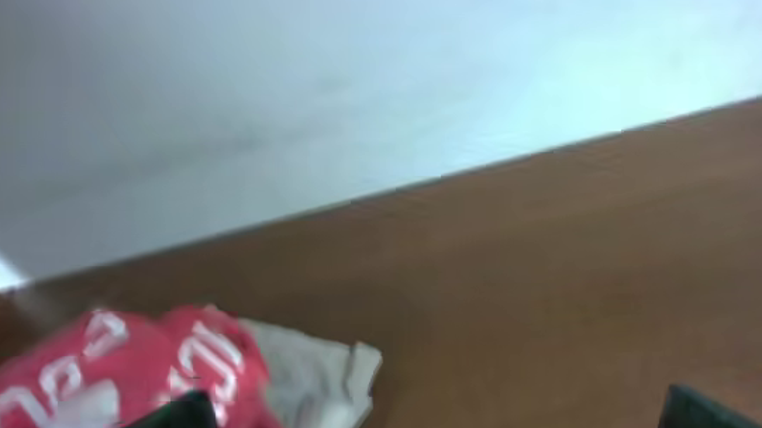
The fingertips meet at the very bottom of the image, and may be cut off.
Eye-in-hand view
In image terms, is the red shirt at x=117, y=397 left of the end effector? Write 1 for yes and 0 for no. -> 1
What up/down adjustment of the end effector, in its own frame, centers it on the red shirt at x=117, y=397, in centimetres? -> Move the gripper 11.8 cm down.
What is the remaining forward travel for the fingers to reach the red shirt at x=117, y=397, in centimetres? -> Around 12.4 cm forward.
